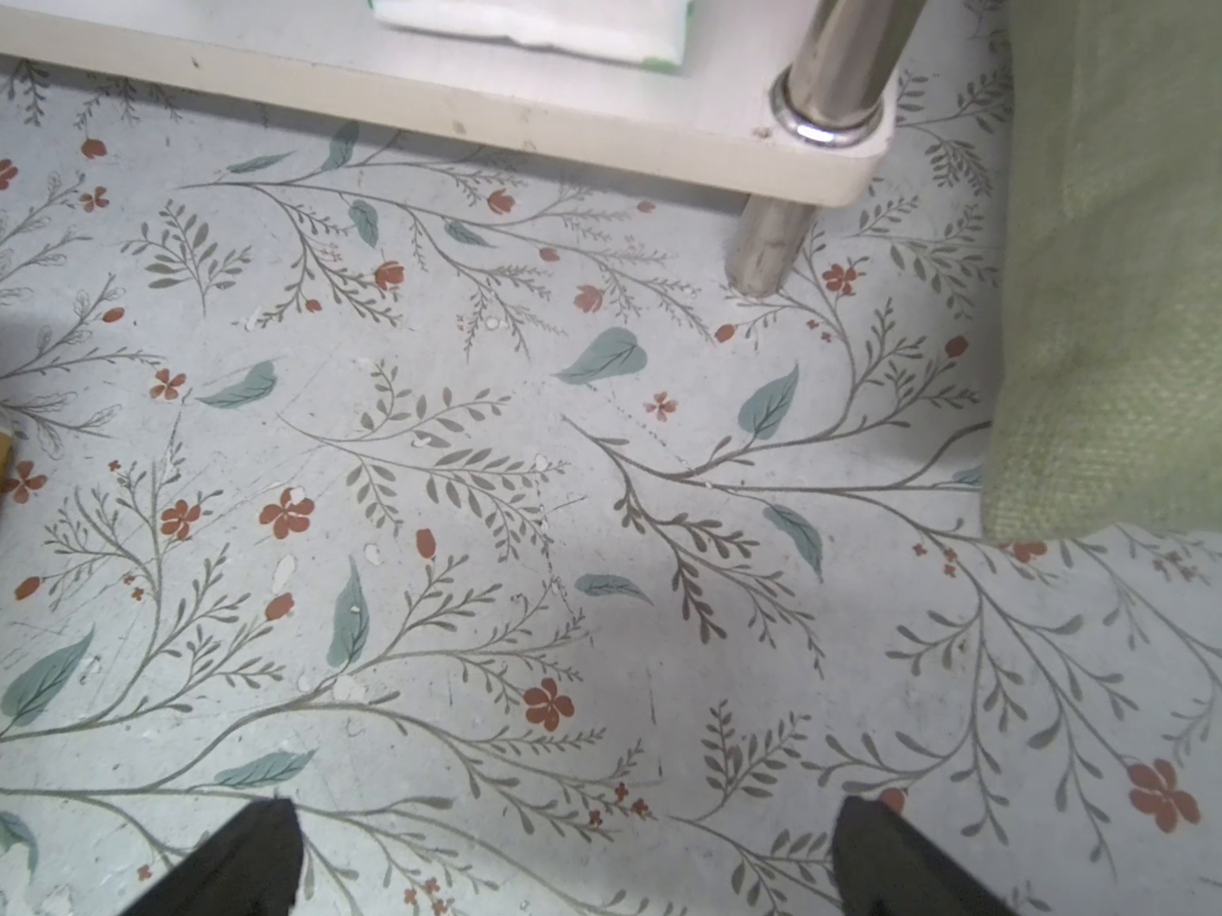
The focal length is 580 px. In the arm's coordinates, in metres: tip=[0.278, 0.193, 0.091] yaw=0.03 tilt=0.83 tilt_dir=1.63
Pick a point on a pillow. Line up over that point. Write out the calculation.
Pillow: at (1203, 397)
Where the gripper would land: (577, 799)
Gap right in the picture ≈ 0.124 m
Gap up in the picture ≈ 0.073 m
Picture right, in the arm's axes = (cos(yaw), sin(yaw)) = (cos(0.03), sin(0.03)) = (1.000, 0.030)
Picture up, in the arm's axes = (-sin(yaw), cos(yaw)) = (-0.030, 1.000)
Move = gap right × picture right + gap up × picture up = 0.124 × (1.000, 0.030) + 0.073 × (-0.030, 1.000) = (0.122, 0.077) m
New position = tip + move = (0.278, 0.193) + (0.122, 0.077) = (0.400, 0.270) m
Distance to move = √(0.122² + 0.077²) = 0.144 m
Lined up before the move (within 0.02 m)? 0.144 ≥ 0.02, so no
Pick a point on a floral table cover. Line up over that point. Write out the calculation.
Floral table cover: at (483, 537)
Where the gripper would land: (577, 799)
Gap right in the picture ≈ -0.031 m
Gap up in the picture ≈ 0.074 m
Picture right, in the arm's axes = (cos(yaw), sin(yaw)) = (cos(0.03), sin(0.03)) = (1.000, 0.030)
Picture up, in the arm's axes = (-sin(yaw), cos(yaw)) = (-0.030, 1.000)
Move = gap right × picture right + gap up × picture up = -0.031 × (1.000, 0.030) + 0.074 × (-0.030, 1.000) = (-0.033, 0.073) m
New position = tip + move = (0.278, 0.193) + (-0.033, 0.073) = (0.245, 0.266) m
Distance to move = √((-0.033)² + 0.073²) = 0.080 m
Lined up before the move (within 0.02 m)? 0.080 ≥ 0.02, so no
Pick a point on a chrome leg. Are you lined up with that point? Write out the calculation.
Chrome leg: at (776, 221)
Where the gripper would land: (577, 799)
Gap right in the picture ≈ 0.067 m
Gap up in the picture ≈ 0.163 m
Picture right, in the arm's axes = (cos(yaw), sin(yaw)) = (cos(0.03), sin(0.03)) = (1.000, 0.030)
Picture up, in the arm's axes = (-sin(yaw), cos(yaw)) = (-0.030, 1.000)
Move = gap right × picture right + gap up × picture up = 0.067 × (1.000, 0.030) + 0.163 × (-0.030, 1.000) = (0.062, 0.165) m
New position = tip + move = (0.278, 0.193) + (0.062, 0.165) = (0.340, 0.358) m
Distance to move = √(0.062² + 0.165²) = 0.176 m
Lined up (within 0.02 m)? 0.176 ≥ 0.02, so no
